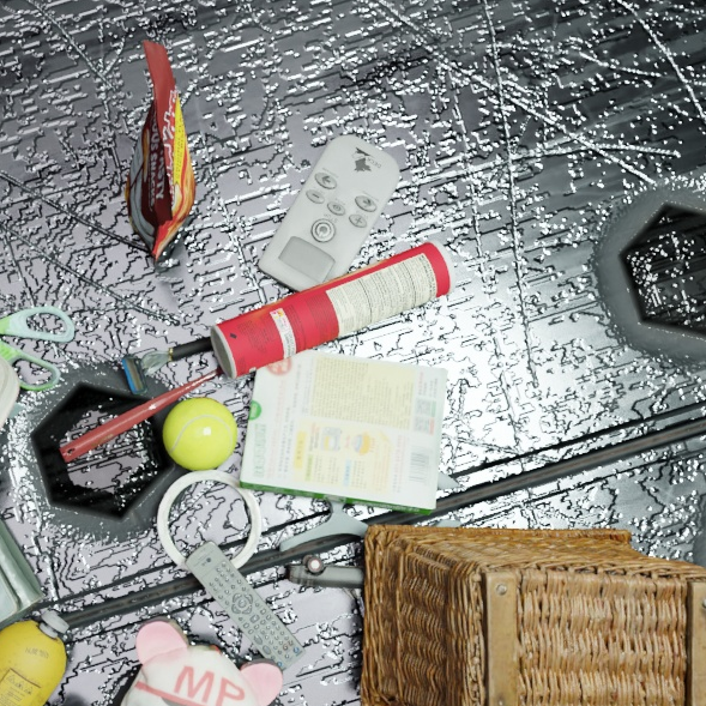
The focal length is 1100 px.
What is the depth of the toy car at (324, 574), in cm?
96.5
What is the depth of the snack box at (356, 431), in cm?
96.3
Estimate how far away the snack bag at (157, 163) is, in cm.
90.6
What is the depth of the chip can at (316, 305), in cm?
96.1
